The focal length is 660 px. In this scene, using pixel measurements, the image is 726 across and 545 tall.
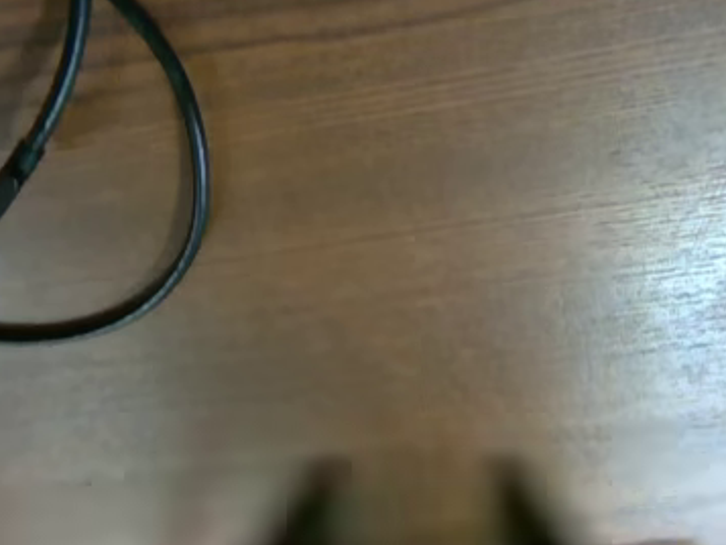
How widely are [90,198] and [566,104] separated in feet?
0.55

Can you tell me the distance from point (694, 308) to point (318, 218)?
0.15 metres

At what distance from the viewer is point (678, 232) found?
23.2cm

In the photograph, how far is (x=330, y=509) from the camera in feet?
1.08

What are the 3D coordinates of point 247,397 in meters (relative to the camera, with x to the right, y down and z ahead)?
(-0.049, 0.054, 0.290)

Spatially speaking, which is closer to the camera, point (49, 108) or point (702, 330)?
point (49, 108)

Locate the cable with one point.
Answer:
(194,165)

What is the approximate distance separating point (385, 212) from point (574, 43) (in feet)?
0.28

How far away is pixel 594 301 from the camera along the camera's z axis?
9.91 inches

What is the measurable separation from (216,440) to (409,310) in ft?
0.38

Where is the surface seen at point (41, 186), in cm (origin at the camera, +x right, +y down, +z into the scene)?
(-11.2, -3.0, 23.8)

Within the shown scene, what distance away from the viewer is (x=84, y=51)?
202mm

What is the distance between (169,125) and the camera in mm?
223

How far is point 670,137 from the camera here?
21.3 cm

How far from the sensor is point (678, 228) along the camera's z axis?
0.23 meters

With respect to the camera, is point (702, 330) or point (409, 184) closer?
point (409, 184)

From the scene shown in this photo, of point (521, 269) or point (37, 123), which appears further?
point (521, 269)

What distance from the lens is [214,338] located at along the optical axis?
27.2cm
